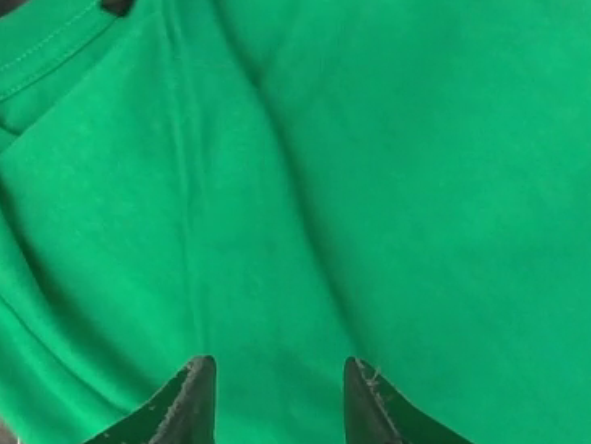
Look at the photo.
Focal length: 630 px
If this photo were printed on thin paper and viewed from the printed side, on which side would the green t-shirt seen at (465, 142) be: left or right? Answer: right
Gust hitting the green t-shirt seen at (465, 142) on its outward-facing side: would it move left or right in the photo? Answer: left
